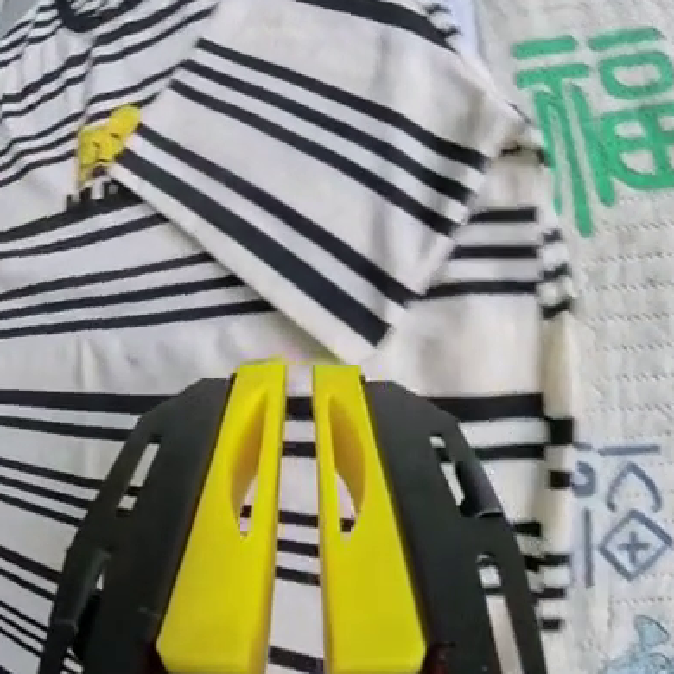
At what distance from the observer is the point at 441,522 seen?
7.6 cm

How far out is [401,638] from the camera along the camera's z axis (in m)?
0.059

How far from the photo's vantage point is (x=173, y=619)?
5.9cm

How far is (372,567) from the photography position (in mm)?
69

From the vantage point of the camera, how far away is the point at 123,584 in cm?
6.2

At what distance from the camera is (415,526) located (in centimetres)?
7.6

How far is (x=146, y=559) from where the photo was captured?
67 millimetres

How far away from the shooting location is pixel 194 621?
0.060 meters
